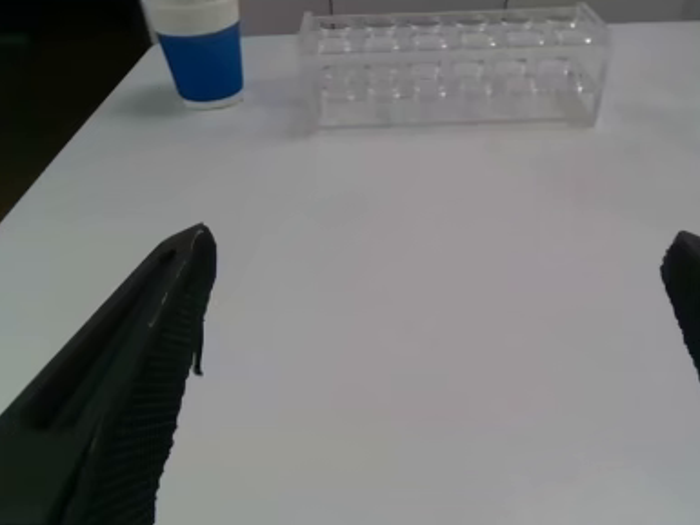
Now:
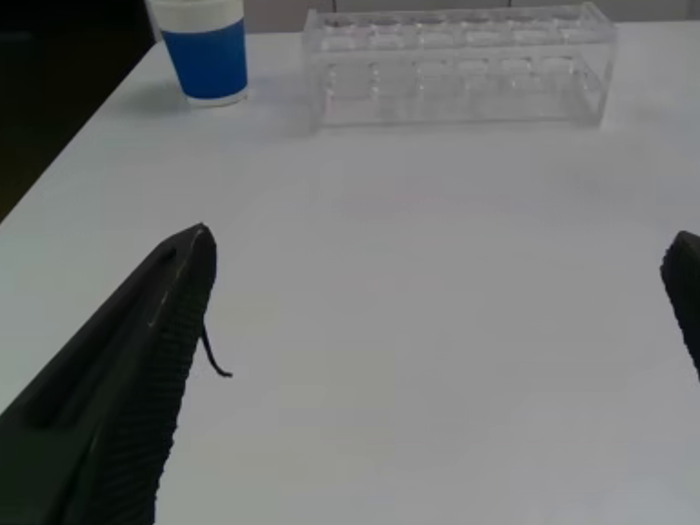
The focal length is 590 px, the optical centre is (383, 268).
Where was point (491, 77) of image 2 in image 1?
[487, 78]
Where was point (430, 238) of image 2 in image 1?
[426, 240]
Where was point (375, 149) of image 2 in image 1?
[371, 151]
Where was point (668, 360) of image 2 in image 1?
[663, 360]
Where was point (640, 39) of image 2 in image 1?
[635, 39]
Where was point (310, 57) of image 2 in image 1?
[305, 59]
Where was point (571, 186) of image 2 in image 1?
[567, 186]
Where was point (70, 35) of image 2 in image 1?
[66, 37]
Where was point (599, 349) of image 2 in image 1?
[594, 349]
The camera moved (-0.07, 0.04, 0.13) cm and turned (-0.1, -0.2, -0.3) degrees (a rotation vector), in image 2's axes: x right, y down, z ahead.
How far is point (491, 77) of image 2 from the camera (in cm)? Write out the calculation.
In image 1: (487, 78)
Lens distortion: small
Without the rotation = (487, 78) rotated by (0.1, 0.2, 0.3) degrees = (490, 77)
Disparity in x = 490 − 491 = -1 px, too small to triangulate
Depth ≈ 46.2 cm
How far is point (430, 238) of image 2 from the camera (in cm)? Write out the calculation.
In image 1: (426, 240)
Lens distortion: small
Without the rotation = (426, 240) rotated by (0.1, 0.2, 0.3) degrees = (428, 239)
Disparity in x = 428 − 430 = -2 px, too small to triangulate
Depth ≈ 36.8 cm
